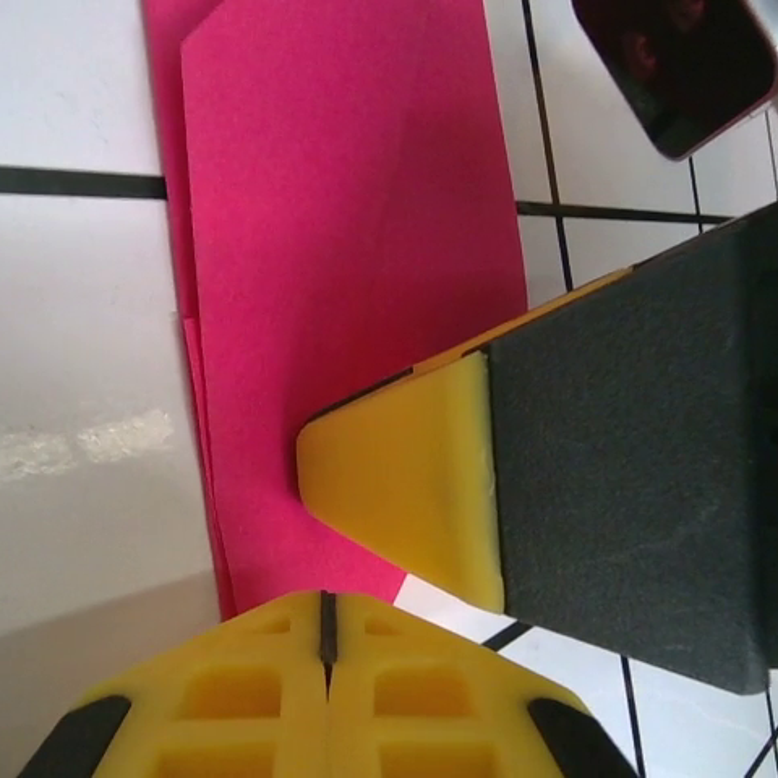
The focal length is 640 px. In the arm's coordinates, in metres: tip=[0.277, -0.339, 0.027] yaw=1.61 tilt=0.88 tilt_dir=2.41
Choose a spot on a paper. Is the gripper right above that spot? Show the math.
Paper: pixel (341, 243)
Spot straight below the gripper: (263, 608)
Offset right in the picture ≈ 0.017 m
Offset up in the picture ≈ 0.065 m
Picture right, in the arm's axes = (cos(yaw), sin(yaw)) = (cos(1.61), sin(1.61)) = (-0.039, 0.999)
Picture up, in the arm's axes = (-sin(yaw), cos(yaw)) = (-0.999, -0.039)
Move = offset right × picture right + offset up × picture up = 0.017 × (-0.039, 0.999) + 0.065 × (-0.999, -0.039) = (-0.066, 0.014) m
New position = tip + move = (0.277, -0.339) + (-0.066, 0.014) = (0.211, -0.325) m
Length of the move = √((-0.066)² + 0.014²) = 0.067 m
Lined up (within 0.02 m)? 0.067 ≥ 0.02, so no
